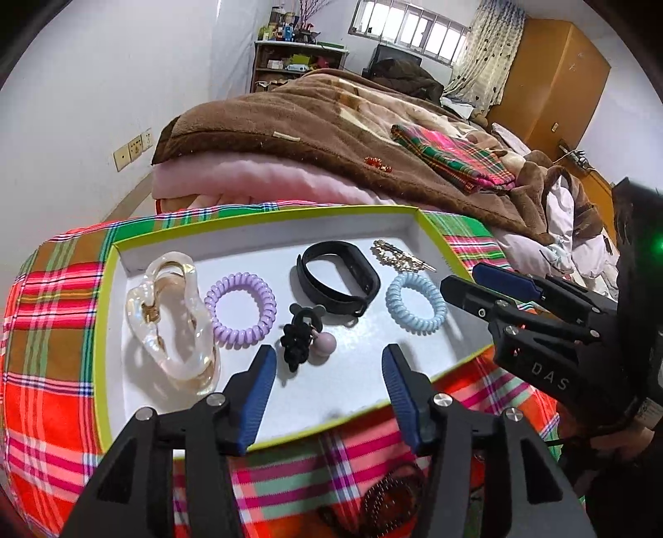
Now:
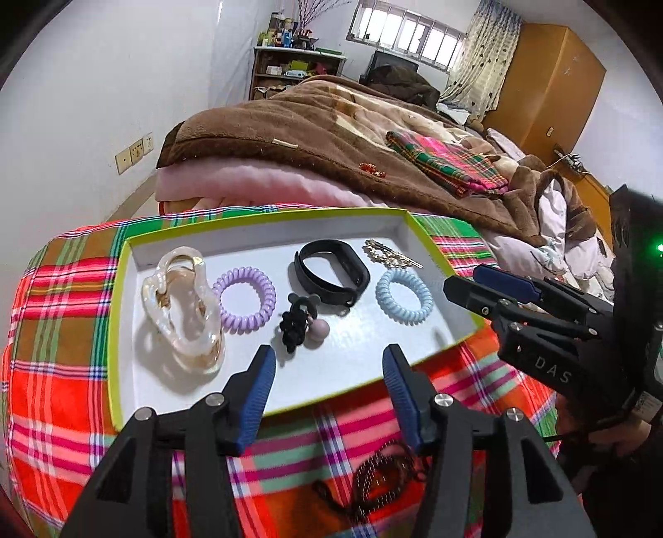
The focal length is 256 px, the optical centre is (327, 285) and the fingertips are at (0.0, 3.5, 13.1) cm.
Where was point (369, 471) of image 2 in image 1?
[378, 495]
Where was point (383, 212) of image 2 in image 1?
[393, 210]
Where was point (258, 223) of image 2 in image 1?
[258, 223]
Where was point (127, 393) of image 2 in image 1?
[116, 413]
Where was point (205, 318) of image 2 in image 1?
[196, 335]
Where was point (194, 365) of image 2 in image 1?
[186, 386]
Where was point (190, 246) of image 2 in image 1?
[182, 250]
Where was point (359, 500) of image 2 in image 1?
[367, 524]
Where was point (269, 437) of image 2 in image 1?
[271, 463]
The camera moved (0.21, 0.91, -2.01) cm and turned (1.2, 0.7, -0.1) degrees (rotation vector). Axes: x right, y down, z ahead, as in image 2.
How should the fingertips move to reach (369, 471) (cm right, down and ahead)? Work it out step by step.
In image 1: (378, 495)
Lens distortion: too large to triangulate
Estimated depth ≈ 12.8 cm
Right of the camera ≈ 2.7 cm
Down from the camera ≈ 11.8 cm
Offset = (right, down, depth) - fingertips = (2.7, 11.8, 12.8) - (0.0, 3.5, 13.1) = (2.7, 8.3, -0.3) cm
Is that point where the fingertips would close? no
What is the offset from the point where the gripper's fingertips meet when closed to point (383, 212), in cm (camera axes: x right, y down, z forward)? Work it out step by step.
In image 1: (393, 210)
Lens distortion: small
Without the rotation = (393, 210) rotated by (-1.2, -0.7, 0.1) degrees = (389, 216)
Disparity in x = 389 - 383 = 6 px, too small to triangulate
Estimated depth ≈ 25.4 cm
Right of the camera ≈ 5.9 cm
Down from the camera ≈ -7.5 cm
Offset = (right, down, depth) - fingertips = (5.9, -7.5, 25.4) - (0.0, 3.5, 13.1) = (5.9, -11.0, 12.3) cm
Is that point where the fingertips would close? no
